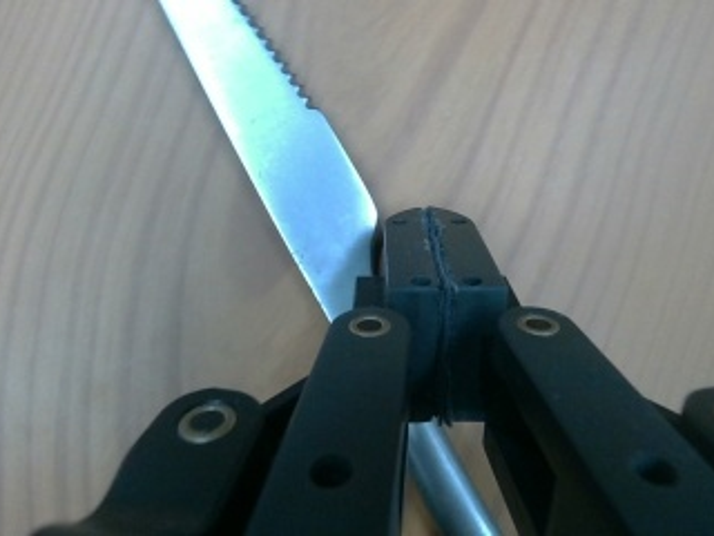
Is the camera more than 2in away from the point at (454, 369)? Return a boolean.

True

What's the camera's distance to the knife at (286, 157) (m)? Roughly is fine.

0.11m.

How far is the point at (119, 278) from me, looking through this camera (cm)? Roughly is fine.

11cm.

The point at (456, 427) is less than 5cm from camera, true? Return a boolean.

False

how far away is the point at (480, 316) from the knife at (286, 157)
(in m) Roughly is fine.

0.06m.

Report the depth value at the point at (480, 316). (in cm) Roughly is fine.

8cm.

